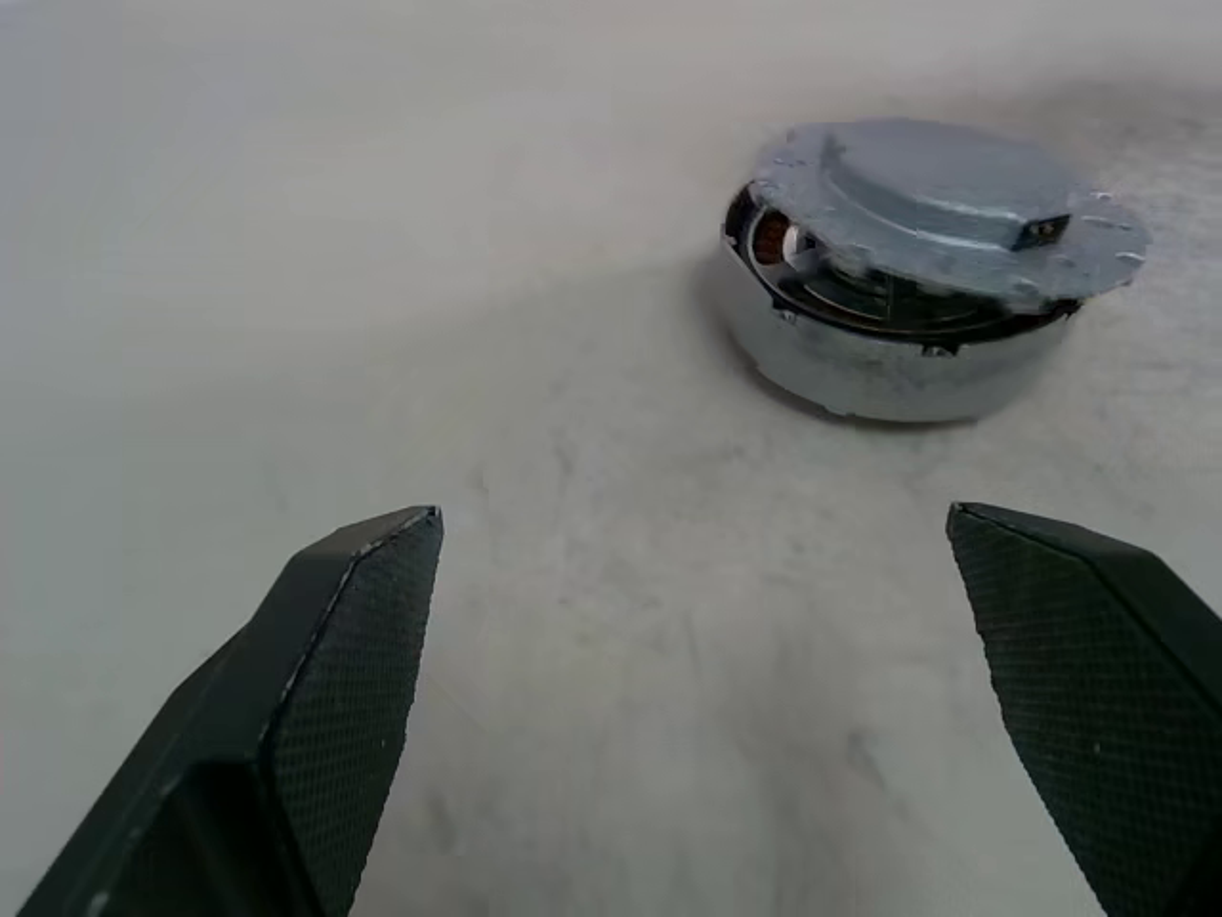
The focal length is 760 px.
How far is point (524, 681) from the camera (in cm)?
14.9
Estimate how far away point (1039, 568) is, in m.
0.082
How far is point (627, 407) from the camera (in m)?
0.197
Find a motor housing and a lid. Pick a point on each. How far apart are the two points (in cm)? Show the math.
Motor housing: pixel (869, 365), depth ~ 17.1 cm
Lid: pixel (953, 199), depth ~ 16.3 cm
Difference in the image plane ~ 3.9 cm
Depth difference = 17.1 - 16.3 = 0.8 cm
Straight-line distance = sqrt(difference in the image plane**2 + depth difference**2) = sqrt(3.9**2 + 0.8**2) = 4.0 cm
